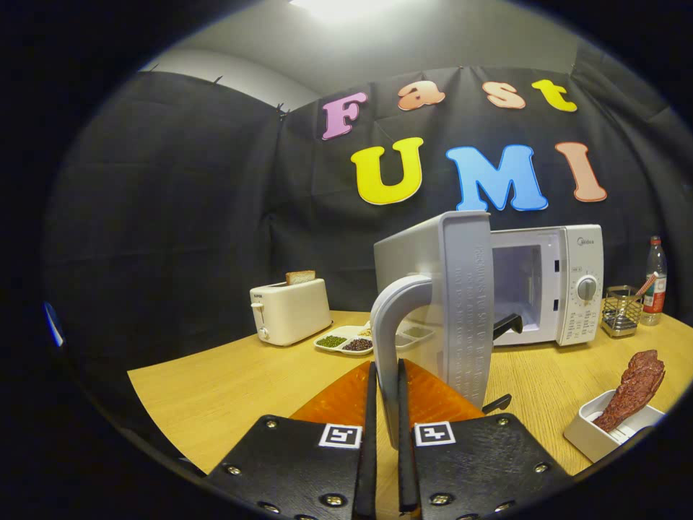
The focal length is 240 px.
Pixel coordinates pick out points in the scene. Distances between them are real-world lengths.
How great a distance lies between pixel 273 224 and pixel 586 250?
3.690 feet

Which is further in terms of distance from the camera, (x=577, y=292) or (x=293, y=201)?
(x=293, y=201)

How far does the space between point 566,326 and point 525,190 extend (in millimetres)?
589

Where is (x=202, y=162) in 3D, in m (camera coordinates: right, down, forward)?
(-0.652, -0.484, 0.808)

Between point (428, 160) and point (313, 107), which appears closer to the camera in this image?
point (428, 160)

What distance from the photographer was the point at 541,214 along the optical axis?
22.47 inches

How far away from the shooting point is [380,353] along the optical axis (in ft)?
0.380

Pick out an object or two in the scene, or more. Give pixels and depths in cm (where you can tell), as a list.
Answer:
- microwave (554, 285): 26.6 cm
- white tray (600, 434)
- wooden table (221, 390): 33.4 cm

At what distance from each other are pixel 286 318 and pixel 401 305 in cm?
49.9

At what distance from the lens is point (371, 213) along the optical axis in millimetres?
885

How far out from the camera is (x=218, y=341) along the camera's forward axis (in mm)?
808

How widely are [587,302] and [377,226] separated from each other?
737 millimetres

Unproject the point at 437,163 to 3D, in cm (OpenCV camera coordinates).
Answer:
(31.6, -41.3, 75.8)

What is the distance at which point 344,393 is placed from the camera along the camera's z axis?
3.76 inches

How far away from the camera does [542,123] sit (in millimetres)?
527

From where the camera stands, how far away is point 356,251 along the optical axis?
91.2 centimetres

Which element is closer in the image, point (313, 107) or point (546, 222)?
point (546, 222)

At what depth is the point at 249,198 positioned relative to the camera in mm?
998
